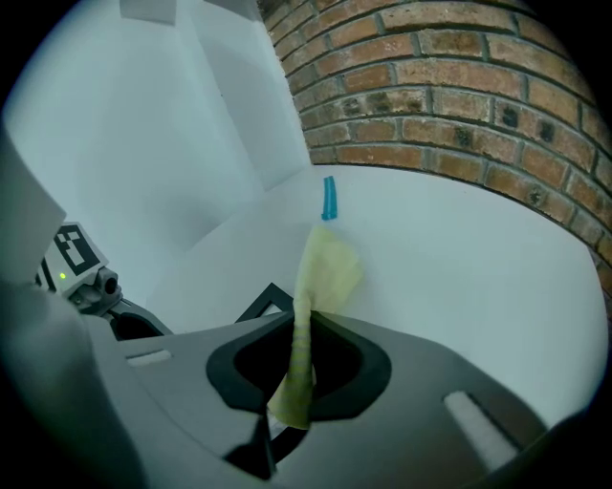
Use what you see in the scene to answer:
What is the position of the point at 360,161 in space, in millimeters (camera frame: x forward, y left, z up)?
(340, -146, 214)

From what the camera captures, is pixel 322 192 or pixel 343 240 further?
pixel 322 192

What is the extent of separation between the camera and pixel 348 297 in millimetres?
128

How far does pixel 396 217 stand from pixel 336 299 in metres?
0.141

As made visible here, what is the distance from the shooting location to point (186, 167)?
0.855ft

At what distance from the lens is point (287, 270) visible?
17.0cm

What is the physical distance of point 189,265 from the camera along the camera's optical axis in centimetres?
24.4

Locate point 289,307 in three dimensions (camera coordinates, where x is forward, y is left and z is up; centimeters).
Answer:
(13.0, 1.5, -6.2)

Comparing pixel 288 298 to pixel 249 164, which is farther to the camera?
pixel 249 164

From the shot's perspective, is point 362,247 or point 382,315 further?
point 362,247

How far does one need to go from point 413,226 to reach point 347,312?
0.136m

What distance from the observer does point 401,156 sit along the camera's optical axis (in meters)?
0.258

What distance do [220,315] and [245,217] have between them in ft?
0.731

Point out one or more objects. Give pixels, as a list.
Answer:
- brick wall [449,86]
- cloth [324,273]

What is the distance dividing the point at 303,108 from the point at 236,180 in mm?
287

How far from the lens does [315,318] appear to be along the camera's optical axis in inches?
3.74

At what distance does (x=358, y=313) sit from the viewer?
0.113 metres

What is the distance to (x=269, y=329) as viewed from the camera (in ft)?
0.255
